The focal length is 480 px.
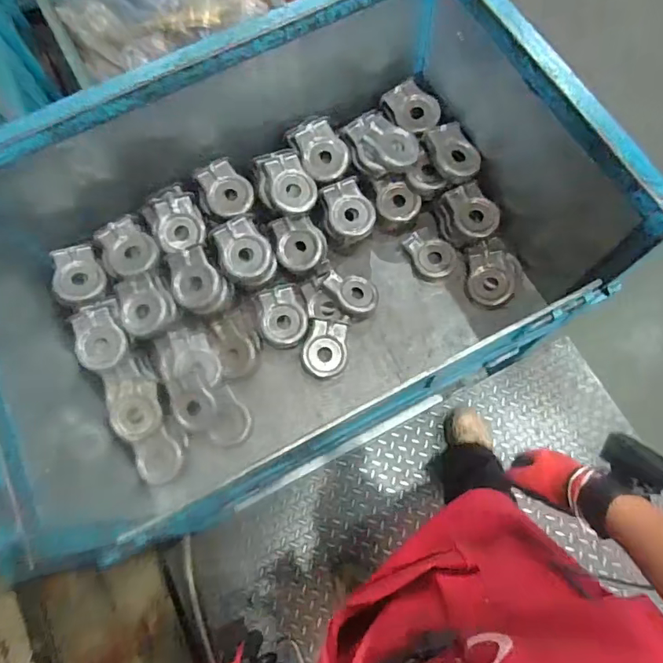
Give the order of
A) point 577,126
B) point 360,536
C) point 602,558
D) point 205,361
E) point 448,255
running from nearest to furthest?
point 602,558 < point 577,126 < point 205,361 < point 448,255 < point 360,536

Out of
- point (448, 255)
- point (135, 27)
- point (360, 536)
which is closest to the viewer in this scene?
point (448, 255)

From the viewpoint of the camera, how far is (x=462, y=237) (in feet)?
3.438

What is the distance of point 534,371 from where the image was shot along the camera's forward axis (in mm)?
1301

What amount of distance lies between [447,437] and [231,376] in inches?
23.41

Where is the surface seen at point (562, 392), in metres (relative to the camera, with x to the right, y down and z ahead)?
(0.618, 0.163, 1.283)

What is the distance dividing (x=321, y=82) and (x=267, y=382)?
61.6cm

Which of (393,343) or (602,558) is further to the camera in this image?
(393,343)

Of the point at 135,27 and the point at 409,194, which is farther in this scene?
the point at 135,27

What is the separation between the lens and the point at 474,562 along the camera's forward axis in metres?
0.419

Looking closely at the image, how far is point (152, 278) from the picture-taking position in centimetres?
93.9

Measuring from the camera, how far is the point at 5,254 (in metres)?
0.849

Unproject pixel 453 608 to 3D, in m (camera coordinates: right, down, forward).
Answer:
(0.095, 0.216, 0.372)

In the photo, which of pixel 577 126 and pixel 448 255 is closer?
pixel 577 126

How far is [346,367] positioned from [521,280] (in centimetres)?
41.6

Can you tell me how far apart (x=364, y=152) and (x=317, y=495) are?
0.833 meters

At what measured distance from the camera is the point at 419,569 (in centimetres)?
42.1

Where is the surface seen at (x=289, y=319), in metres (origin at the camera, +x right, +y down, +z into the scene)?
(-0.086, -0.025, 0.981)

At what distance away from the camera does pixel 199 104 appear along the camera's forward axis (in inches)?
37.34

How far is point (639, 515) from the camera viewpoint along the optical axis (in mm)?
408

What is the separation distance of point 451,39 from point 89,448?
986 mm

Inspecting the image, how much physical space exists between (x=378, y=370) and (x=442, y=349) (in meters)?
0.164

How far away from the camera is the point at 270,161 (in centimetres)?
93.3
